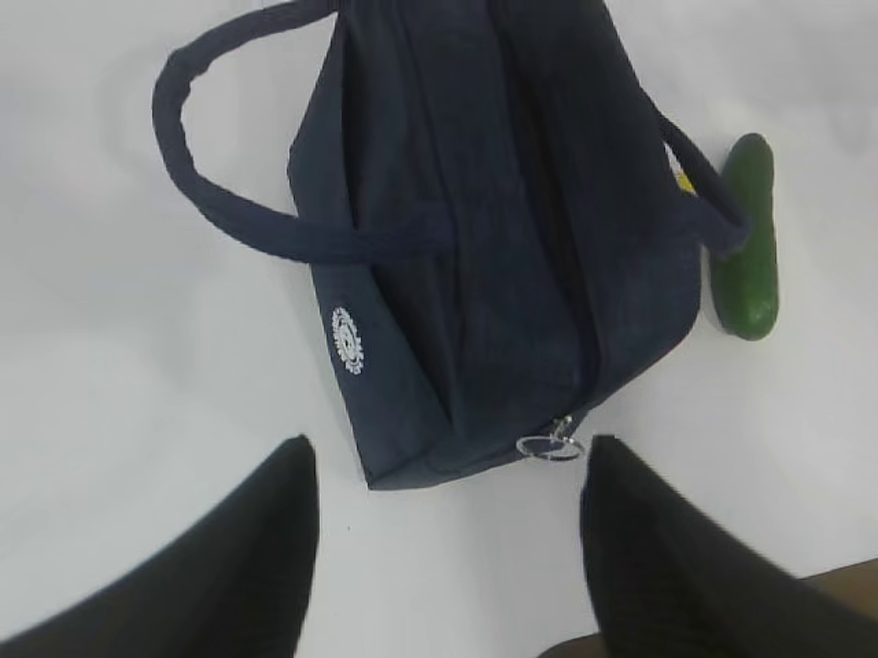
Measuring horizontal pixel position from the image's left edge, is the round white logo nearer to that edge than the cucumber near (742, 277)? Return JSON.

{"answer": "yes"}

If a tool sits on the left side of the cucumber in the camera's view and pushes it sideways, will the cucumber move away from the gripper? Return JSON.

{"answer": "yes"}

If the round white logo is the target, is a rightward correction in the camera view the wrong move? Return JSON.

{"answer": "yes"}

